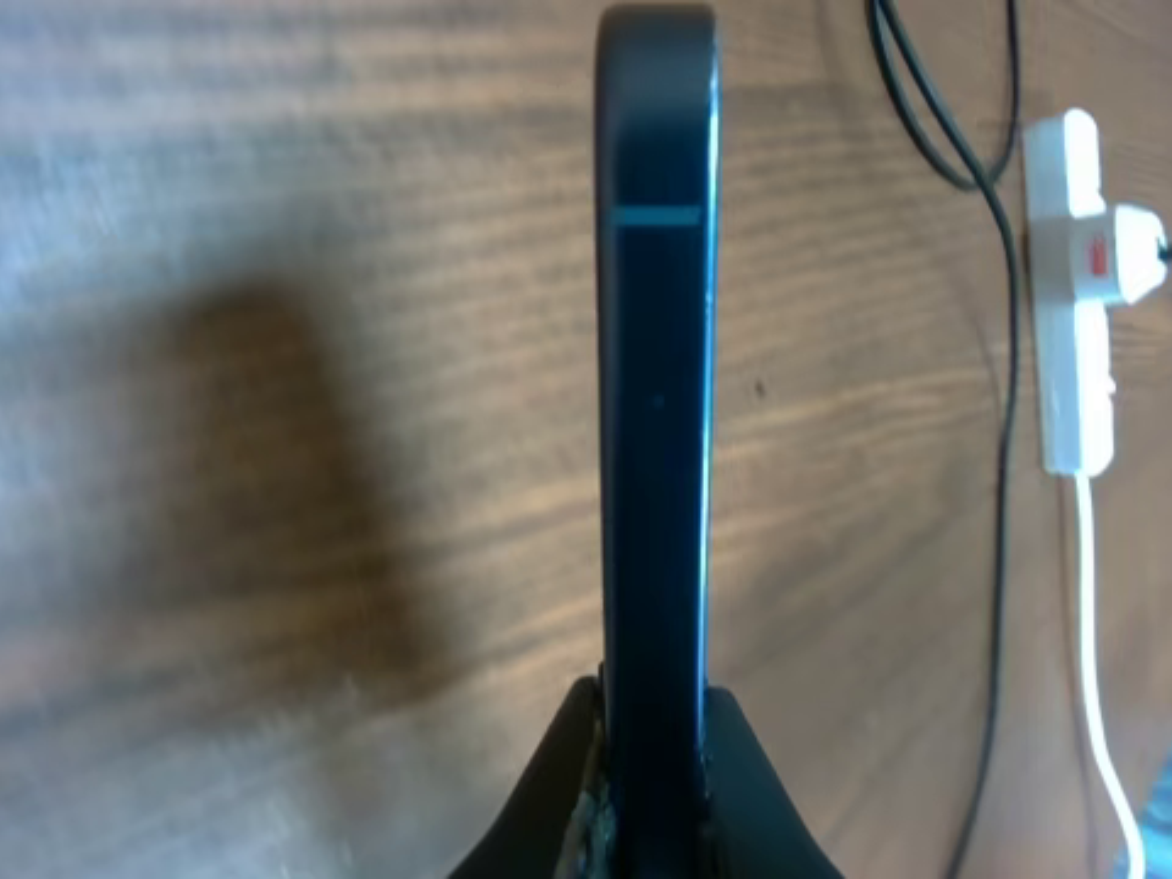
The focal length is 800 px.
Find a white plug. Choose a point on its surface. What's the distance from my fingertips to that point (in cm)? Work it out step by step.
Where the fingertips would meet: at (658, 722), depth: about 9.5 cm
White plug: at (1095, 242), depth: about 42.0 cm
Forward = object depth - fingertip depth = 42.0 - 9.5 = 32.5 cm
Right of the fingertips: about 23.0 cm
Down from the fingertips: about -13.9 cm
Total distance = sqrt(forward^2 + right^2 + down^2) = sqrt(32.5^2 + 23.0^2 + (-13.9)^2) = 42.2 cm
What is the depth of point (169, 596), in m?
0.15
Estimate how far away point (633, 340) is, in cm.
6.4
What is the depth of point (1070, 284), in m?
0.44
